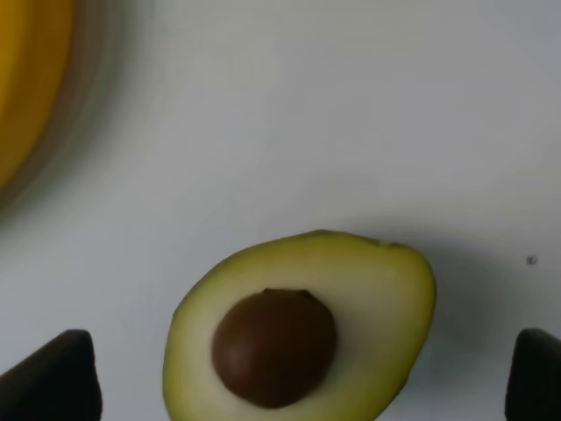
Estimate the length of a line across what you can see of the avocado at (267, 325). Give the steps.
Physical size ≈ 7.6 cm
Opposite edges: (171, 325), (429, 325)
Size in pixels = 429 − 171 = 258 px
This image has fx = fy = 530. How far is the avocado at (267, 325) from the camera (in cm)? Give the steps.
Depth = focal length × physical size ÷ size in pixels = 530 × 7.6 ÷ 258 = 15.6 cm
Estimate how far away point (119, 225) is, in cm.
19.9
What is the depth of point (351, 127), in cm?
17.7
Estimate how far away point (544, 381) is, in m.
0.100
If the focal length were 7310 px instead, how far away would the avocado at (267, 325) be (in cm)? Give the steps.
Depth = focal length × physical size ÷ size in pixels = 7310 × 7.6 ÷ 258 = 215.3 cm
